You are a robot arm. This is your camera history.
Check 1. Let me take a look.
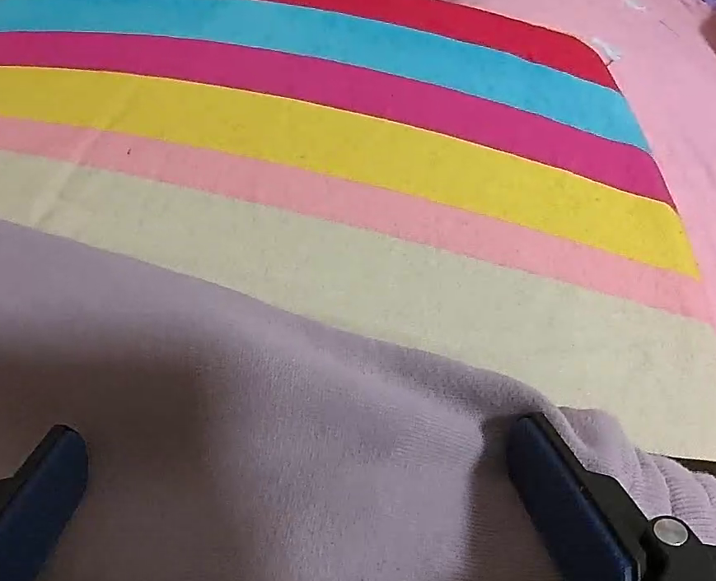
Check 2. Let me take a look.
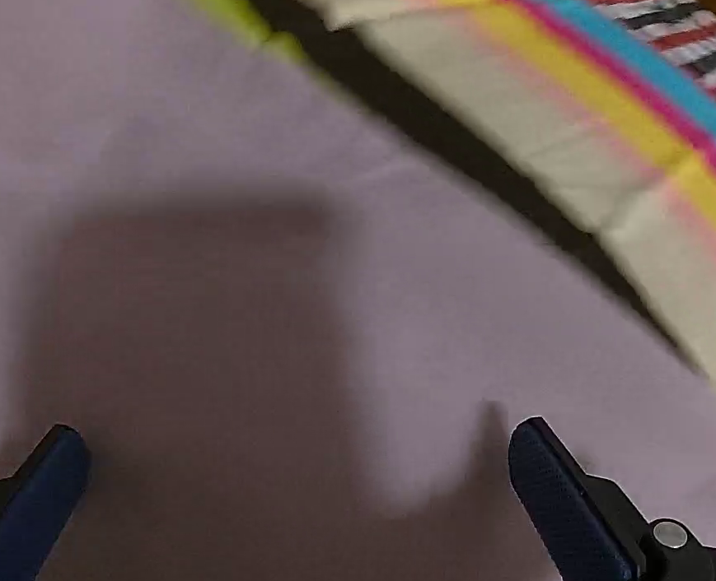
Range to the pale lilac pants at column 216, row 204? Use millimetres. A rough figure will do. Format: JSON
{"answer_mm": 154}
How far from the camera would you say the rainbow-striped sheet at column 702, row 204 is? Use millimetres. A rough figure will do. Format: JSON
{"answer_mm": 211}
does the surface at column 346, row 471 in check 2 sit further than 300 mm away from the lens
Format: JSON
{"answer": false}
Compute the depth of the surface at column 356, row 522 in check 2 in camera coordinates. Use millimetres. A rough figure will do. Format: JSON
{"answer_mm": 110}
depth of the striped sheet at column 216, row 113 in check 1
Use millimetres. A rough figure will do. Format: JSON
{"answer_mm": 187}
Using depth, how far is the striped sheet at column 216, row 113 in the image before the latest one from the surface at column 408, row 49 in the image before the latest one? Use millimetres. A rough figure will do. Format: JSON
{"answer_mm": 110}
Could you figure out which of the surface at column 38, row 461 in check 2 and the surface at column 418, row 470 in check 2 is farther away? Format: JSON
{"answer": "surface at column 418, row 470 in check 2"}
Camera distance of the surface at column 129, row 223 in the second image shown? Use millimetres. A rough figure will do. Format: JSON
{"answer_mm": 146}
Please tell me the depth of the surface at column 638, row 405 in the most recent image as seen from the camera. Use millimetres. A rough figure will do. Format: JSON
{"answer_mm": 132}
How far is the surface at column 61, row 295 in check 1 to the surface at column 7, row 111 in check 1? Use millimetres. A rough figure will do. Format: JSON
{"answer_mm": 128}
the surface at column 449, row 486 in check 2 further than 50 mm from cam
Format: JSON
{"answer": true}
